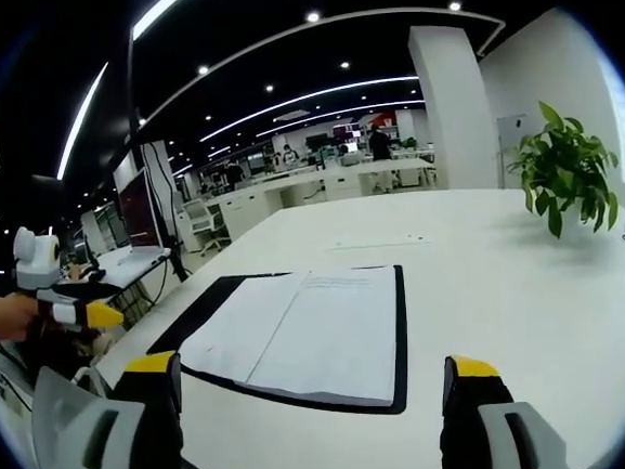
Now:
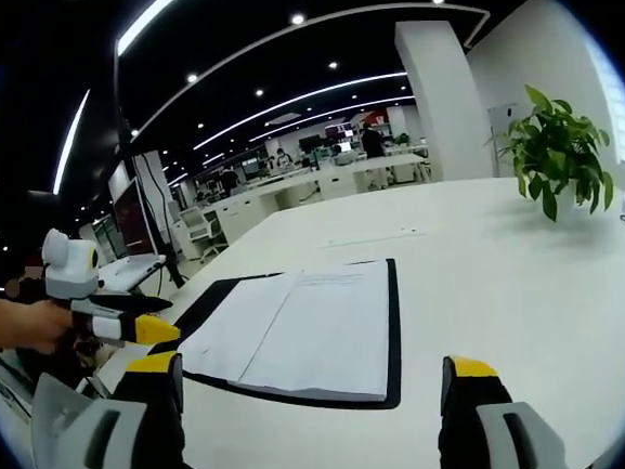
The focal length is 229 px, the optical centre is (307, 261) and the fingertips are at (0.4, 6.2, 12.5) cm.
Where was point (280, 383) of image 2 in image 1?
[287, 386]
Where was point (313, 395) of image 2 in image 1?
[320, 399]
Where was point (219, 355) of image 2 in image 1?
[225, 354]
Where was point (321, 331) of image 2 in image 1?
[329, 335]
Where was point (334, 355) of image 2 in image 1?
[341, 360]
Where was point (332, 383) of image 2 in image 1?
[339, 387]
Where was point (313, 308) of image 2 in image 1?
[321, 311]
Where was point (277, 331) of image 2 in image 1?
[285, 333]
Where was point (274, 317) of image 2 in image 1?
[281, 318]
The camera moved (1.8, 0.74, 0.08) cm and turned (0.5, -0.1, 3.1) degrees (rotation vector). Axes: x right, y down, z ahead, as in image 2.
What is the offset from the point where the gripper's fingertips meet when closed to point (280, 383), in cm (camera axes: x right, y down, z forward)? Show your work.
Match in image 1: (287, 386)
Lens distortion: too large to triangulate
Depth ≈ 24.9 cm
Right of the camera ≈ -3.4 cm
Down from the camera ≈ 14.9 cm
From the fingertips = (right, down, depth) − fingertips = (-3.4, 14.9, 24.9) − (0.4, 6.2, 12.5) = (-3.8, 8.7, 12.4) cm
Is that point where the fingertips would close? no
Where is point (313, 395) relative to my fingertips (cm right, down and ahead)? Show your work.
Match in image 1: (320, 399)
Lens distortion: too large to triangulate
Depth ≈ 22.9 cm
Right of the camera ≈ 0.6 cm
Down from the camera ≈ 15.3 cm
From the fingertips = (right, down, depth) − fingertips = (0.6, 15.3, 22.9) − (0.4, 6.2, 12.5) = (0.2, 9.1, 10.4) cm
Is that point where the fingertips would close? no
